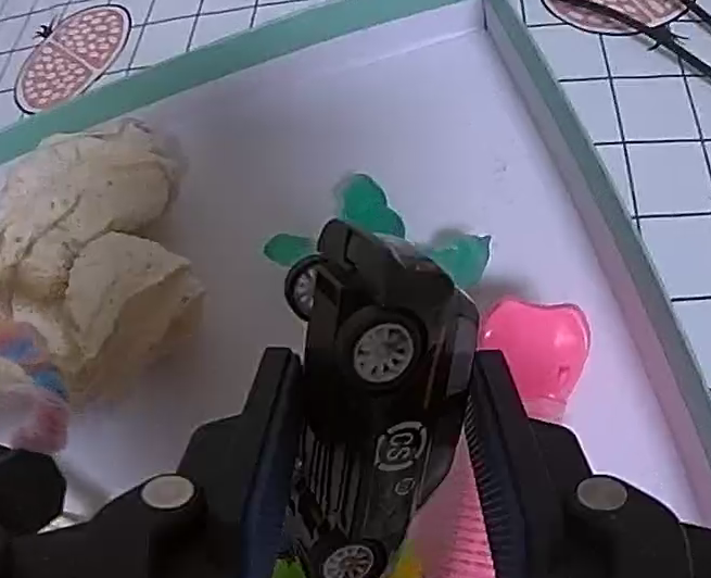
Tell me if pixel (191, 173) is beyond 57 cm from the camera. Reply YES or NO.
NO
